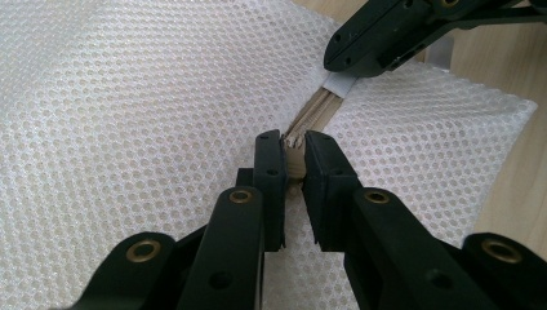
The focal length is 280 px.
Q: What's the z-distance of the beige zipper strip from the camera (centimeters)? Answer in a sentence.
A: The beige zipper strip sits 12.4 cm from the camera.
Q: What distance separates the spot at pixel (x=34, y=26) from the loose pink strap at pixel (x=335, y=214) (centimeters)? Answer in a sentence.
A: The camera can't see the loose pink strap from here.
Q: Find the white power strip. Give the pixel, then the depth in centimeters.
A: No white power strip in view, so I can't say.
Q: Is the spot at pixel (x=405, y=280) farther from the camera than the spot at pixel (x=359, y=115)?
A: No
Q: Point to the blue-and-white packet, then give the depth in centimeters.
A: I can't spot any blue-and-white packet.
